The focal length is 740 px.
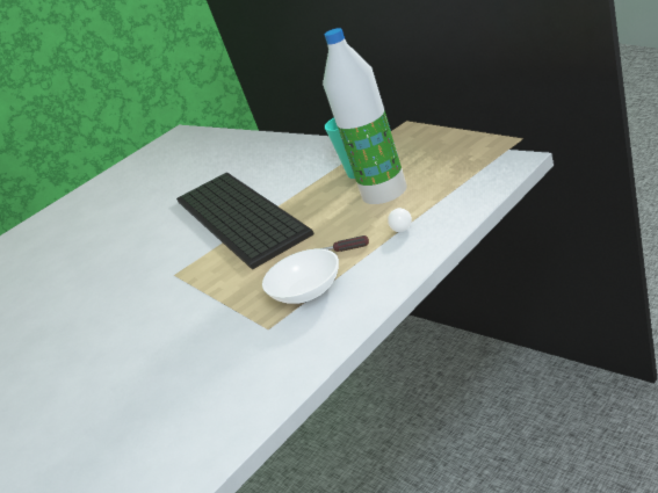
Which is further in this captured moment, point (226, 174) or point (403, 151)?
point (226, 174)

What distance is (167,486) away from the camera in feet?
2.992

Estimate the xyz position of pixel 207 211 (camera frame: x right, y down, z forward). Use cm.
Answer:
(-24.9, -7.1, 152.3)

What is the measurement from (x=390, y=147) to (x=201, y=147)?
0.750m

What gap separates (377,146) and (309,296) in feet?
1.071

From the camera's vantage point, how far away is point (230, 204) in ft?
4.976

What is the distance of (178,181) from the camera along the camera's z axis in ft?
5.802

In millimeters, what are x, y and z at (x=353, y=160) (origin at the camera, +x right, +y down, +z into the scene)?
(44, -154, 1321)

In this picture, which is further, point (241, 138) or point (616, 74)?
point (241, 138)

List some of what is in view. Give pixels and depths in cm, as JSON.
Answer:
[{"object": "bottle", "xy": [362, 122], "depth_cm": 126.8}, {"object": "screwdriver", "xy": [348, 244], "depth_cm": 123.6}, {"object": "ball", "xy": [399, 219], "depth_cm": 121.6}, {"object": "bowl", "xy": [302, 276], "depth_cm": 121.2}]

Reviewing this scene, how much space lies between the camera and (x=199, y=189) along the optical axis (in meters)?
1.638

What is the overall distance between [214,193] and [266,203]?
7.18 inches

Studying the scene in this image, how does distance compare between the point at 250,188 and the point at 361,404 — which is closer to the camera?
the point at 250,188

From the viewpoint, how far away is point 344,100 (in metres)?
1.250

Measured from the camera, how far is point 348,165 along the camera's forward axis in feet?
4.774

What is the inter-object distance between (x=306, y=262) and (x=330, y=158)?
441 mm

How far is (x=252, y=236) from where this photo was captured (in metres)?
1.369

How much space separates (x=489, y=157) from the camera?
136.7 centimetres
